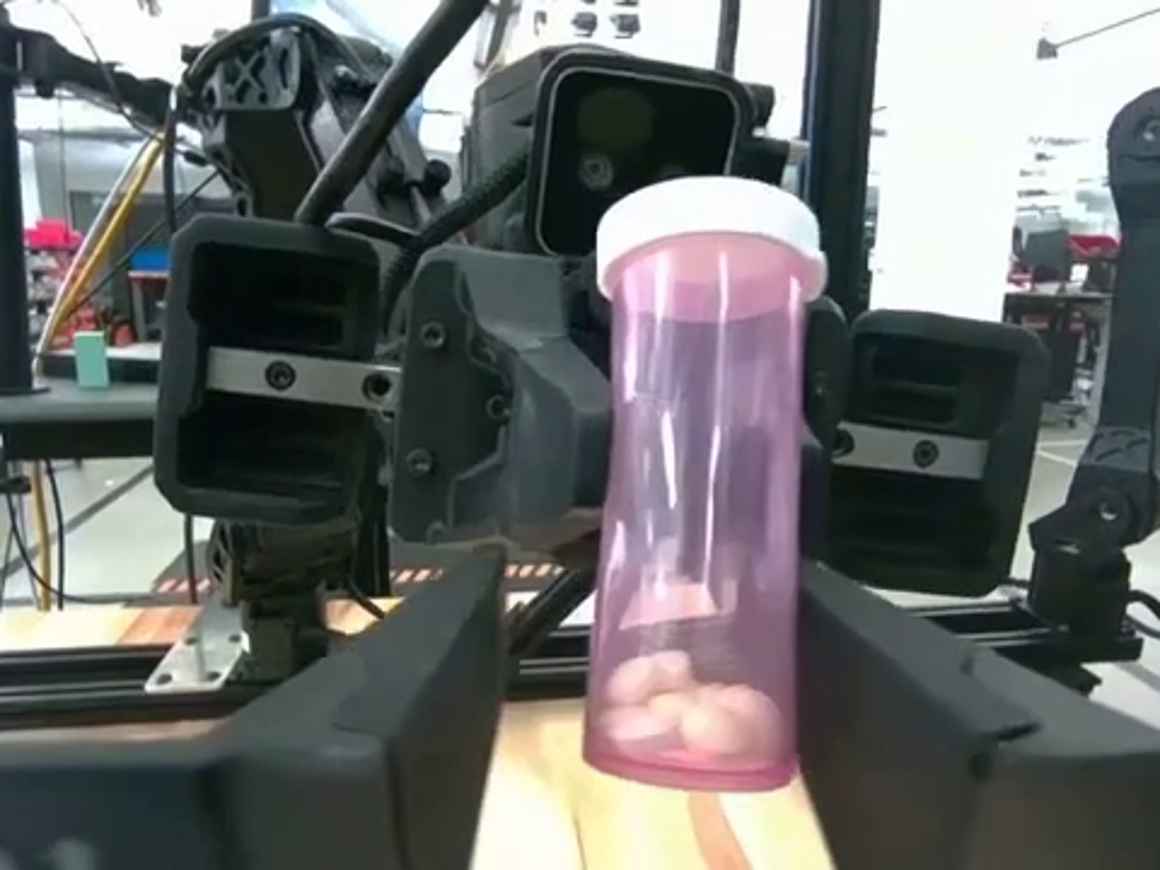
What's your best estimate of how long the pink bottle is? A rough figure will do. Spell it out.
seven centimetres
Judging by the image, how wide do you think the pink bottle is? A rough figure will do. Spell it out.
two centimetres
